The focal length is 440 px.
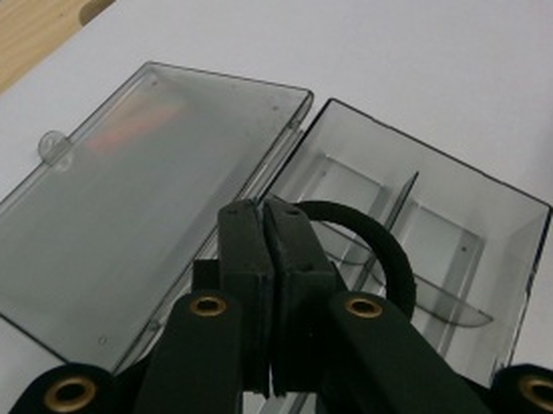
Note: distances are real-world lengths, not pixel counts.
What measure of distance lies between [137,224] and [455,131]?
0.717 feet

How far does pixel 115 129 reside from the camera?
264mm

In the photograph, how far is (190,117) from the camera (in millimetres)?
275

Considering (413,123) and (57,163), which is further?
(413,123)

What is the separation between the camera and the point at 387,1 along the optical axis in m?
0.371

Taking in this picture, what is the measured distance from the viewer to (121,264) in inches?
8.79

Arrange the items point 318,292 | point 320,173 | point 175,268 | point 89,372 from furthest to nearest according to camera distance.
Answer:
point 320,173, point 175,268, point 318,292, point 89,372

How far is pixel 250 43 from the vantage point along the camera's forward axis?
323 millimetres

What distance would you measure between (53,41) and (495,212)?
327 millimetres

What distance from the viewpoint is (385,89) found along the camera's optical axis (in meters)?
0.320

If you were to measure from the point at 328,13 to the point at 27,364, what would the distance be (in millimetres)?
320

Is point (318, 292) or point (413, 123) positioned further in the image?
point (413, 123)

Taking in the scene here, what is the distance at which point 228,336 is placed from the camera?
0.064 m

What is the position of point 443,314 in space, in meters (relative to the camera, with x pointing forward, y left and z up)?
(0.232, -0.083, -0.054)

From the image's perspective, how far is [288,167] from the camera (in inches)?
9.92

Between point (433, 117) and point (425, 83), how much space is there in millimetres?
32

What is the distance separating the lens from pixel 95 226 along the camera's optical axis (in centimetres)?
23.1

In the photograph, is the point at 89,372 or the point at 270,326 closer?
the point at 89,372

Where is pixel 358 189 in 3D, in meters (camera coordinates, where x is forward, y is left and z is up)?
(0.272, -0.048, 0.010)

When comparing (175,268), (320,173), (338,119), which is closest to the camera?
(175,268)

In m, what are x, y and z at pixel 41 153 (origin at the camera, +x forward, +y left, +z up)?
(0.239, 0.137, 0.031)

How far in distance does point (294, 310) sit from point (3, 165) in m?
0.233

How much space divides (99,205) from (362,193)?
0.155 m
